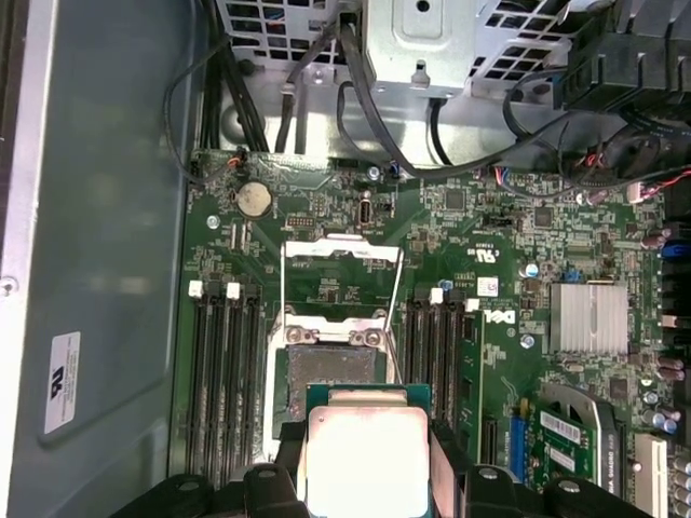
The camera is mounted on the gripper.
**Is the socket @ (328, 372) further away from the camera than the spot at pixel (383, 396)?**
Yes

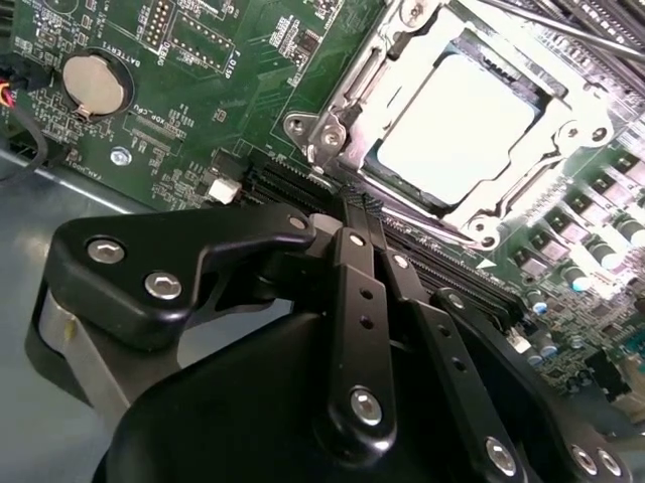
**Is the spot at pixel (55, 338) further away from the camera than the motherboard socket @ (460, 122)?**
No

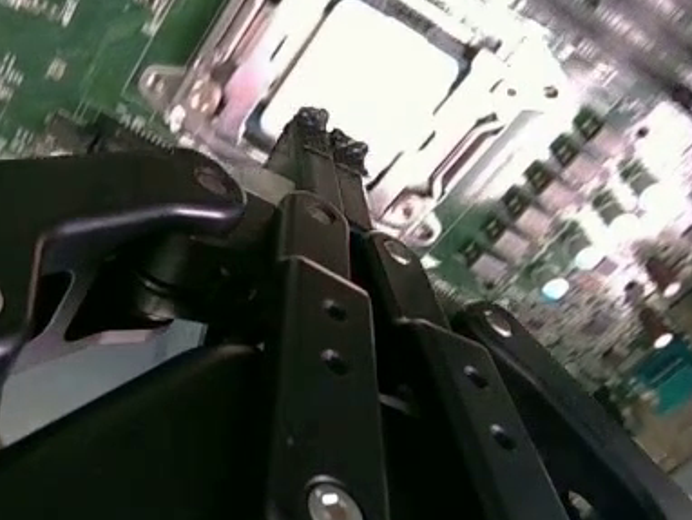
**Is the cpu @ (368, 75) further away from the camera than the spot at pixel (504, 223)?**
No

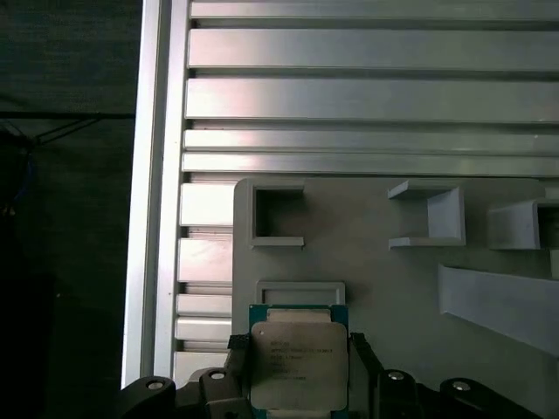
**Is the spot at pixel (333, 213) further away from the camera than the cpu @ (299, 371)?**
Yes

